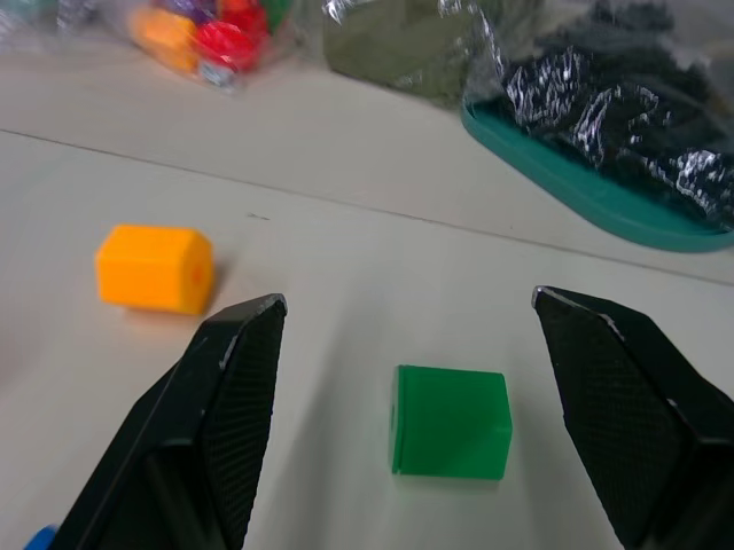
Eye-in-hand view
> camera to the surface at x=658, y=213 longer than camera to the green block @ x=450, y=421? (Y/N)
Y.
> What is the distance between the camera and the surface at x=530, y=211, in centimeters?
25.4 centimeters.
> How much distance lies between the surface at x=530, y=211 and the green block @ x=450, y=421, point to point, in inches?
6.5 inches.
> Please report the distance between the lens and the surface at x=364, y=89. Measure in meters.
0.368 meters.
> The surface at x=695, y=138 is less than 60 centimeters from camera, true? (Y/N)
Y.
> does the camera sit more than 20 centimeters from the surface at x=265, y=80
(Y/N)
Y.
